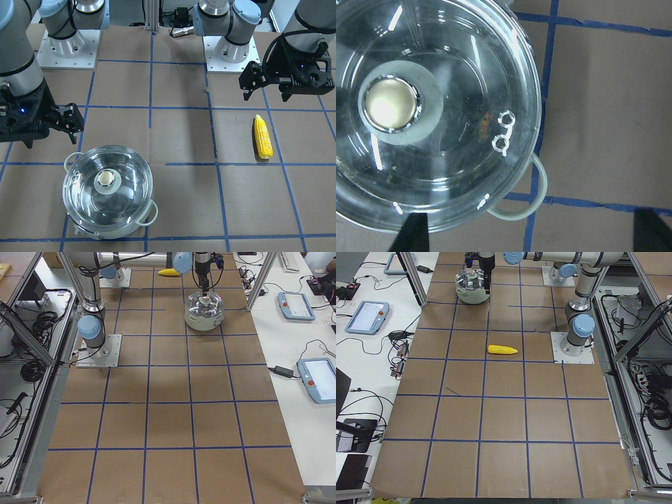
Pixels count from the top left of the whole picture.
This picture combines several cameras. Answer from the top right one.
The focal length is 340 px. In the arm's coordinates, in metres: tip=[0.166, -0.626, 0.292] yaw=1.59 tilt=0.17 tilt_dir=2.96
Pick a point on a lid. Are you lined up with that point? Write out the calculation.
Lid: at (474, 67)
Going straight down, the gripper lands at: (512, 169)
Offset right in the picture ~ -0.038 m
Offset up in the picture ~ 0.106 m
Picture right, in the arm's axes = (cos(yaw), sin(yaw)) = (cos(1.59), sin(1.59)) = (-0.019, 1.000)
Picture up, in the arm's axes = (-sin(yaw), cos(yaw)) = (-1.000, -0.019)
Move = offset right * picture right + offset up * picture up = -0.038 * (-0.019, 1.000) + 0.106 * (-1.000, -0.019) = (-0.105, -0.040) m
New position = tip + move = (0.166, -0.626) + (-0.105, -0.040) = (0.061, -0.666) m
Length of the move = sqrt((-0.105)**2 + (-0.040)**2) = 0.112 m
Lined up (within 0.02 m)? 0.112 >= 0.02, so no
